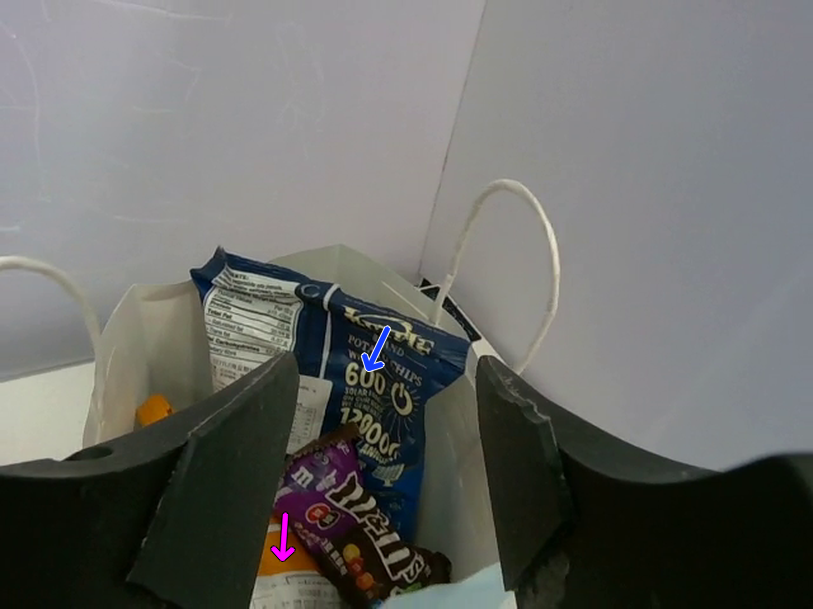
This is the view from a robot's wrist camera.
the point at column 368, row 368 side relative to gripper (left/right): left
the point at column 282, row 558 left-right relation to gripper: left
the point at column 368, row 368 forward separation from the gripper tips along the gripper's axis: 0.046 meters
